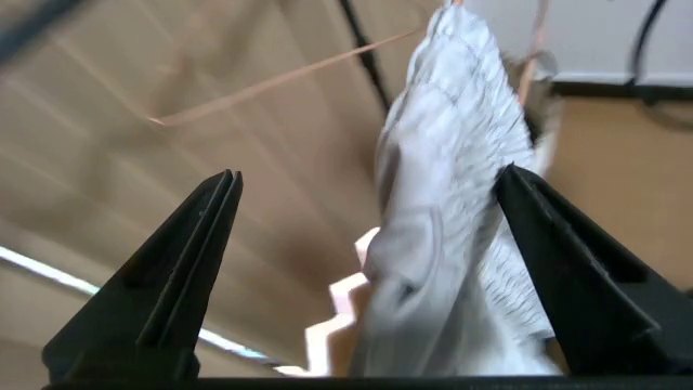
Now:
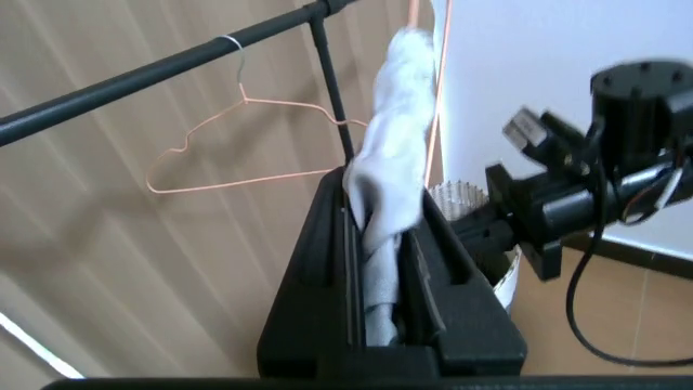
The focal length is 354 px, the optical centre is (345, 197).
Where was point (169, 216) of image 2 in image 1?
[181, 144]
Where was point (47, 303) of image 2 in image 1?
[92, 253]
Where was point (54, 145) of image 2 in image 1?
[29, 89]
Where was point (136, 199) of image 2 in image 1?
[141, 133]
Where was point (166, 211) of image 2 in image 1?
[178, 142]
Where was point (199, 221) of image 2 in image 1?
[213, 143]
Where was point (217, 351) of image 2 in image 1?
[266, 264]
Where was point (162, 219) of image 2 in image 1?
[175, 149]
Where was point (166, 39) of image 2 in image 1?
out of view
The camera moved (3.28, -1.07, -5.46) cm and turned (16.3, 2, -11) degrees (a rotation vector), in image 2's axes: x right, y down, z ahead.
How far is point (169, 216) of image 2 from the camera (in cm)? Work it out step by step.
Match in image 1: (181, 144)
Lens distortion: small
Without the rotation = (181, 144) rotated by (-16.3, -2, 11) degrees = (172, 213)
Disparity in x = 172 − 169 = 3 px, too small to triangulate
Estimated depth ≈ 74.7 cm
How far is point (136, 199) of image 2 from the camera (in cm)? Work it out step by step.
Match in image 1: (141, 133)
Lens distortion: small
Without the rotation = (141, 133) rotated by (-16.3, -2, 11) degrees = (136, 195)
Disparity in y = 195 − 199 = -4 px, too small to triangulate
Estimated depth ≈ 68.2 cm
